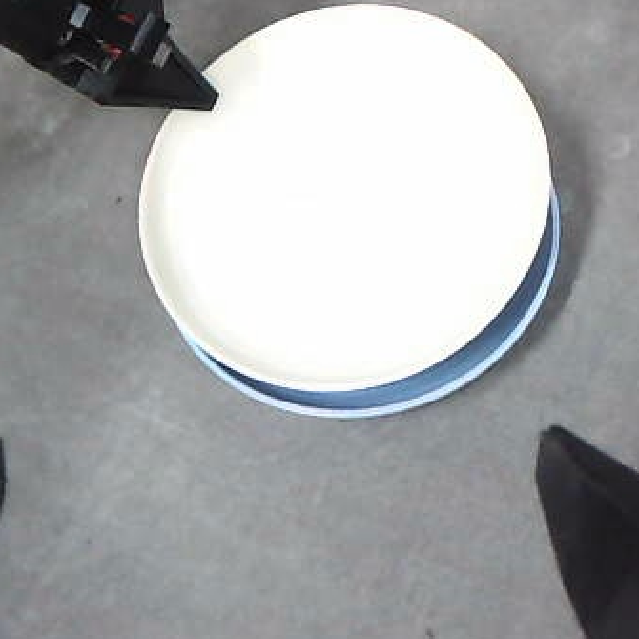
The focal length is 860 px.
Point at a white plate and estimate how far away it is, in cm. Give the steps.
Pixel: (342, 220)
Opposite edges: (201, 343), (492, 51)
Span in pixels = √((492 − 201)² + (343 − 51)²) = 412 px
Real span ≈ 20.1 cm
Depth = focal length × real span / span in pixels = 860 × 20.1 / 412 = 42.0 cm
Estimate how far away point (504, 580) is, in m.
0.36
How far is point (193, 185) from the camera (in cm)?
45.5
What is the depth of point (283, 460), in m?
0.40
